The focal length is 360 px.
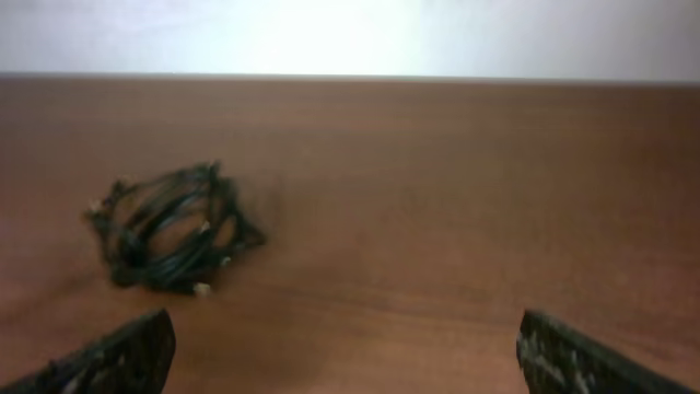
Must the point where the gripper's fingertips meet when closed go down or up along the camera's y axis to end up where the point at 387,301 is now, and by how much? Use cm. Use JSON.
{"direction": "down", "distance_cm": 5.7}

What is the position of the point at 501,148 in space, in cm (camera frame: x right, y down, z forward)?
(19.4, -6.0, 44.4)

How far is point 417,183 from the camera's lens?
16.20 inches

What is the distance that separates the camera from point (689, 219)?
0.350 meters

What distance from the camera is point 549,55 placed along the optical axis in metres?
0.526

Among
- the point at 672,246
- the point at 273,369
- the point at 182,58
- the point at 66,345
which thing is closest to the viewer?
the point at 273,369

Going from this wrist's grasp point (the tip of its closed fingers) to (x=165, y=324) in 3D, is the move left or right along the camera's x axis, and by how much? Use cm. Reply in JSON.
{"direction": "left", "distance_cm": 4.7}

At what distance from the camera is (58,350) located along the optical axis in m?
0.300

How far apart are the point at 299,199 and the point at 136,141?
0.928 ft

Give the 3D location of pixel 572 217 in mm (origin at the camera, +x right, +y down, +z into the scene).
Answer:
(232, 22, 362)

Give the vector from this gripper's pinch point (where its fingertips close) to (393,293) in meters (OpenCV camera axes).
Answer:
(0.042, 0.052, 0.221)

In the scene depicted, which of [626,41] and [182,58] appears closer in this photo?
[626,41]

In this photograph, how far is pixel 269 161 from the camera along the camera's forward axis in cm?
45.7

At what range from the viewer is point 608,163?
412 mm

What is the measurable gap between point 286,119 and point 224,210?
0.622ft

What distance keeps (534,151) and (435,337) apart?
27.7 cm

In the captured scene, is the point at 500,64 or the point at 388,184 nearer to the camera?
the point at 388,184

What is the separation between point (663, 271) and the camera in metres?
0.313

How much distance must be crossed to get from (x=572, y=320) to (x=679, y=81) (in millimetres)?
473

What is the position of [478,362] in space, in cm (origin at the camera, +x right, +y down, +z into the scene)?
(10.1, 12.8, 27.0)

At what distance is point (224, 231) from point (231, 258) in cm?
4.0

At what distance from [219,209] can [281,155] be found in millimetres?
111

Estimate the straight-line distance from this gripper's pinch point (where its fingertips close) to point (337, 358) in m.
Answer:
0.207

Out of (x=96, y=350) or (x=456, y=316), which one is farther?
(x=456, y=316)

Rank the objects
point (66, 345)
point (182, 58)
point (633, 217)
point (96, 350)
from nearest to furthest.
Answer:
1. point (96, 350)
2. point (66, 345)
3. point (633, 217)
4. point (182, 58)

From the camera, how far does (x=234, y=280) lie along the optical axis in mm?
336

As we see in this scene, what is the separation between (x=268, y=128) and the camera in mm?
509
